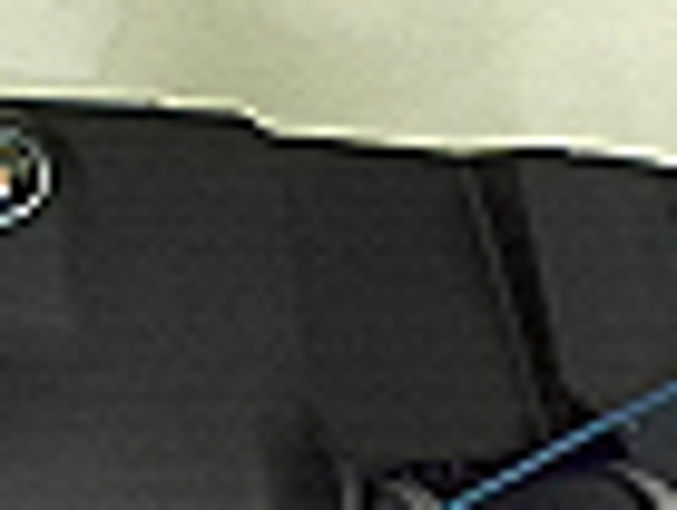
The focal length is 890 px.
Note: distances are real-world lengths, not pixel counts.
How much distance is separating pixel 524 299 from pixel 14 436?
0.36 metres

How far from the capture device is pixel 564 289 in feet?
2.08

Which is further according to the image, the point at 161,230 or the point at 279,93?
the point at 279,93

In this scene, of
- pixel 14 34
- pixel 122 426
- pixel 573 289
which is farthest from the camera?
pixel 14 34

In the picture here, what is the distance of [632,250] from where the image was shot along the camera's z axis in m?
0.68

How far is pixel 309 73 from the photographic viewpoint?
0.94 meters

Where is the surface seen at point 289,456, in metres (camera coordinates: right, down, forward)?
(-0.027, 0.111, 0.482)

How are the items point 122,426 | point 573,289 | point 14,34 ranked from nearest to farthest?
point 122,426 → point 573,289 → point 14,34

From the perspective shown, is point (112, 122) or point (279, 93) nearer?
point (112, 122)

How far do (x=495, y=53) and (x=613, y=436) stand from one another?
58.2 centimetres

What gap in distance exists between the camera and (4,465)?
438 millimetres

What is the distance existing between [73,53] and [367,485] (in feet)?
1.79

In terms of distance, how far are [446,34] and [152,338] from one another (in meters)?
0.66

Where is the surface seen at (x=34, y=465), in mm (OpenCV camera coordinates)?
(-153, 107, 443)

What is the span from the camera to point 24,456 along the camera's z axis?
1.454ft

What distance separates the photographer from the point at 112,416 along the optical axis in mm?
464

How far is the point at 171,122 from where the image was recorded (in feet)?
1.76

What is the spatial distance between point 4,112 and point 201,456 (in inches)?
8.52

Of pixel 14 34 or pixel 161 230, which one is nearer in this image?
pixel 161 230

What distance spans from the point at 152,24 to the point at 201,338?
47.5cm

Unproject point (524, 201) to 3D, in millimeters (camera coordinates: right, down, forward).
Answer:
(135, -39, 650)

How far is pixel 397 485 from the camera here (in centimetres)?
44.8

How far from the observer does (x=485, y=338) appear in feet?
2.07
